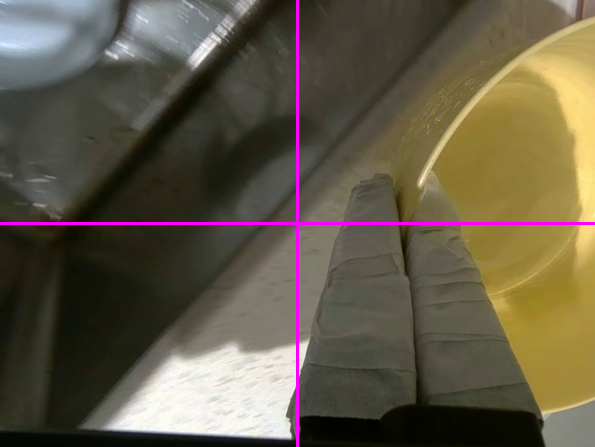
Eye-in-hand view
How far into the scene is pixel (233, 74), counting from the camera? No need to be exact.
approximately 347 millimetres

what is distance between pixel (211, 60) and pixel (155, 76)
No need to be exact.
approximately 44 millimetres

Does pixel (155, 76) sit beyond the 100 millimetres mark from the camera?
yes

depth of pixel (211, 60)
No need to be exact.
approximately 355 millimetres

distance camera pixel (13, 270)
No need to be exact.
approximately 328 millimetres

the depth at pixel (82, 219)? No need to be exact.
approximately 363 millimetres

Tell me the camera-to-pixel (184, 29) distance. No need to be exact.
approximately 340 millimetres

